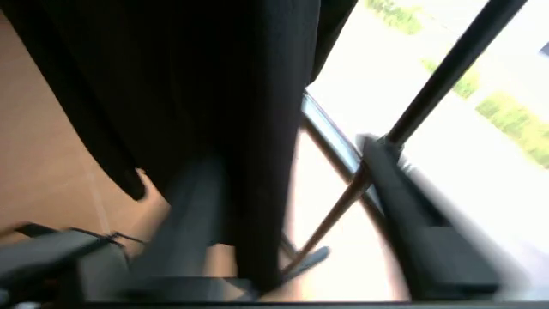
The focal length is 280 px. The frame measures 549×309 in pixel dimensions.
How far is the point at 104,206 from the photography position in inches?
40.81

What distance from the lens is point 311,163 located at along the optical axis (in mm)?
1187

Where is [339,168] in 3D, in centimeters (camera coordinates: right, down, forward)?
(30.1, 5.4, 117.9)

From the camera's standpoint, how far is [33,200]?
1.016 meters

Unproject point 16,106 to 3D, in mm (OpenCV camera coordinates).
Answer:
(-1113, -218, 1216)

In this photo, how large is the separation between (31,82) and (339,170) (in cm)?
148.2

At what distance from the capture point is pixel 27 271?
2.262ft

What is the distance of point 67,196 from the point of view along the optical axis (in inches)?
40.86

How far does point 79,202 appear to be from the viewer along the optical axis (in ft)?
3.380

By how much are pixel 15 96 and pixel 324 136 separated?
4.585 feet

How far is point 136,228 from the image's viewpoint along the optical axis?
1.017 m

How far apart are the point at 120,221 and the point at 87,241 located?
28.1 centimetres

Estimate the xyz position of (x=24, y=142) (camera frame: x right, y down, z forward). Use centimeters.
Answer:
(-100.6, -5.8, 113.4)

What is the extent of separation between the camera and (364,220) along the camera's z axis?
1059 millimetres

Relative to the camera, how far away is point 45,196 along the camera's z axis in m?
1.029

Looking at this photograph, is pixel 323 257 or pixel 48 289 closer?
pixel 48 289

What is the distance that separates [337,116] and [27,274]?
1.152m

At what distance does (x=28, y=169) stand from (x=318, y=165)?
1154 millimetres

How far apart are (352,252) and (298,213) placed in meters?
0.241

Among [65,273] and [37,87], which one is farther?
[37,87]

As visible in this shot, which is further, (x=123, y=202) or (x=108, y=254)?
(x=123, y=202)
